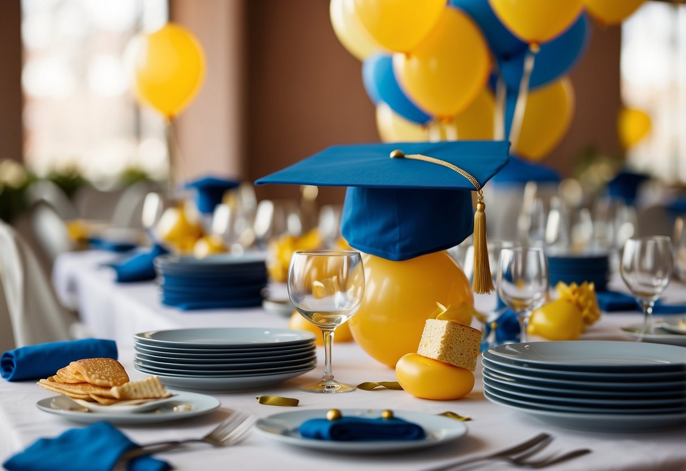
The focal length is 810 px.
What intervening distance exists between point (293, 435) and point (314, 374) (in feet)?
1.28

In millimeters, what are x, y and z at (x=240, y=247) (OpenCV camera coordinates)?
(-328, 37, 2586)

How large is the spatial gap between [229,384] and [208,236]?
210cm

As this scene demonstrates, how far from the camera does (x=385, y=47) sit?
2.12 metres

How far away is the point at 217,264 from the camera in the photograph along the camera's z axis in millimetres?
1899

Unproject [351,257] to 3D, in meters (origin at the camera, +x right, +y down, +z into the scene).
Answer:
(0.01, 0.03, 1.02)

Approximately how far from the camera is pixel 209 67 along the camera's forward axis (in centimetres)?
801

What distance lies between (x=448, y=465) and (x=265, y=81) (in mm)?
7626

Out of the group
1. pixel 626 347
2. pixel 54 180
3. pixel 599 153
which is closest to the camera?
pixel 626 347

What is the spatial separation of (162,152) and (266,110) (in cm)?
129

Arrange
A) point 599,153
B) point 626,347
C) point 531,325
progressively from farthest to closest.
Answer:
point 599,153 > point 531,325 > point 626,347

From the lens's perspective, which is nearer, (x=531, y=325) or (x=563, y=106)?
(x=531, y=325)

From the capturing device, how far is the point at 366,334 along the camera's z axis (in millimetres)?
1200

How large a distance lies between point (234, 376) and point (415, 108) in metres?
1.79

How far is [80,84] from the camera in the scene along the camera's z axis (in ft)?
26.9

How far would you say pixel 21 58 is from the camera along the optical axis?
756 cm

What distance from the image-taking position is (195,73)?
12.0 ft

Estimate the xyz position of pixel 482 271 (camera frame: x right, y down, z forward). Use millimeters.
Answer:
(192, 49, 1117)

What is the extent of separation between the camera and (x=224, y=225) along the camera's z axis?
2514 mm

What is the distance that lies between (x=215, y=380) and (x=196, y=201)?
253 centimetres

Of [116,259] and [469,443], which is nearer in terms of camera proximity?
[469,443]

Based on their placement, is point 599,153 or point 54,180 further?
point 599,153

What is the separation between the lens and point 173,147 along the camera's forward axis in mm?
3820
